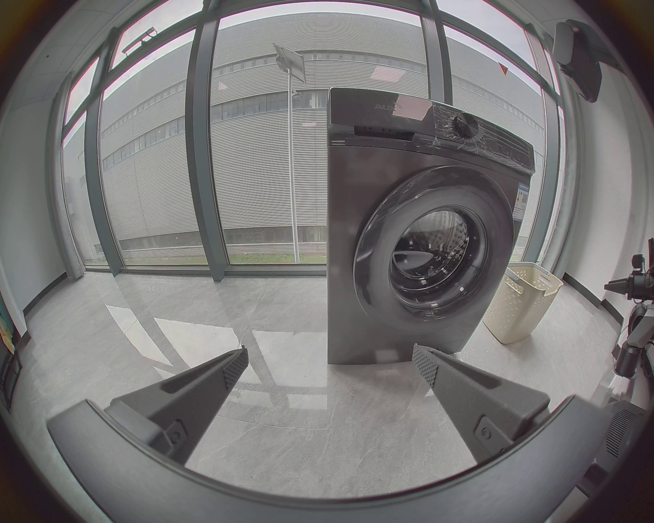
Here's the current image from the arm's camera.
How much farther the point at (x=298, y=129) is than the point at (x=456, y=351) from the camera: 274 millimetres.
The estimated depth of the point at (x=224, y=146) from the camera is 902 millimetres.
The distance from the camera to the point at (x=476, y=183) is 319 millimetres.
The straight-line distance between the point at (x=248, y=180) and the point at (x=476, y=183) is 1147 millimetres.
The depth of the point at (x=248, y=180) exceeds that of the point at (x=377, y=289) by 598 millimetres.
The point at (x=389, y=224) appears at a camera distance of 353 millimetres.
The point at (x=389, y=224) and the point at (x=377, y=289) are 159 millimetres apart.
